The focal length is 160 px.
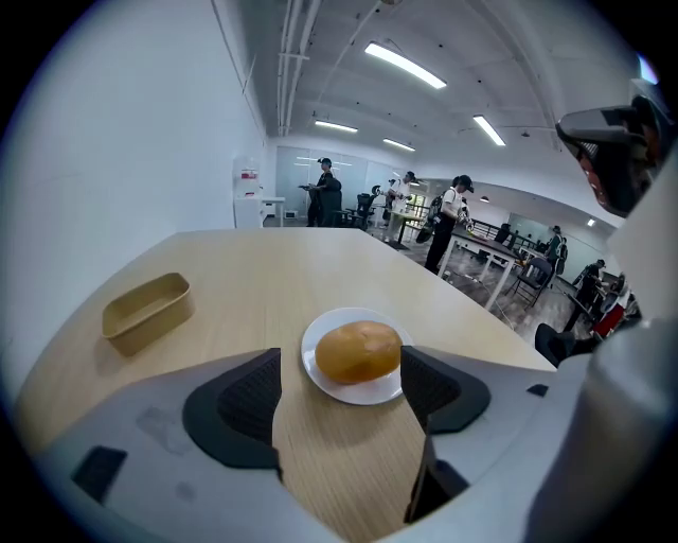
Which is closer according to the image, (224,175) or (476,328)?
(476,328)

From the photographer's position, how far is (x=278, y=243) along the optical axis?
549 mm

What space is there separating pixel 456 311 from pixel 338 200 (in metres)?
2.19

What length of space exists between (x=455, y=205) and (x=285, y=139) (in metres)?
4.55

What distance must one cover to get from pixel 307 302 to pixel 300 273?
11.3cm

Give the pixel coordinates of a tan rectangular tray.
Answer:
(146,310)

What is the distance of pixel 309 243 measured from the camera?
58.6 centimetres

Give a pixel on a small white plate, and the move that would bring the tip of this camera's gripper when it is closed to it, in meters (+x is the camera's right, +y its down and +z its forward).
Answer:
(323, 383), offset (-0.026, 0.062, 0.035)

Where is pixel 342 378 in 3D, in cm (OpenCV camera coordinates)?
(0.2, 10.1, 13.4)

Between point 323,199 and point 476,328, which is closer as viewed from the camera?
point 476,328

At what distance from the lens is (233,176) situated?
52.60 inches

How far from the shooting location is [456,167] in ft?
11.63

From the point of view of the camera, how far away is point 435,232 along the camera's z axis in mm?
1997

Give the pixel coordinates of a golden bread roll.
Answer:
[358,352]

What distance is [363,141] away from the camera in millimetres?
4233

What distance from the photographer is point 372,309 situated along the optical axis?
277mm

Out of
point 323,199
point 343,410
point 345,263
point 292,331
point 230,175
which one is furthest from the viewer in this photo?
point 323,199

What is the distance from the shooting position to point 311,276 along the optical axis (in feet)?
1.19

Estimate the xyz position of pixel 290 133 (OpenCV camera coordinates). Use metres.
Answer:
(-1.403, -3.872, 3.554)

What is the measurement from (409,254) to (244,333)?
9.987ft
